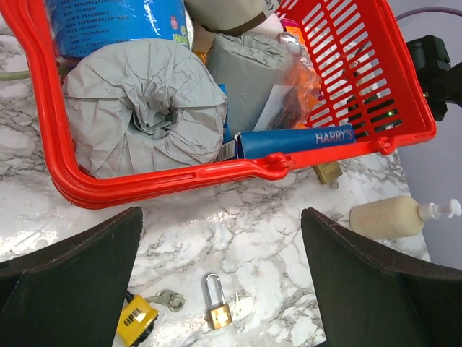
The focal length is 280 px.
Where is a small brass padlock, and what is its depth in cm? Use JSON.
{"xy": [220, 314], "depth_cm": 39.7}
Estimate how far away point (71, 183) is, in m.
0.139
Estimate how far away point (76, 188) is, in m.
0.140
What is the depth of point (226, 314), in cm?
40.3
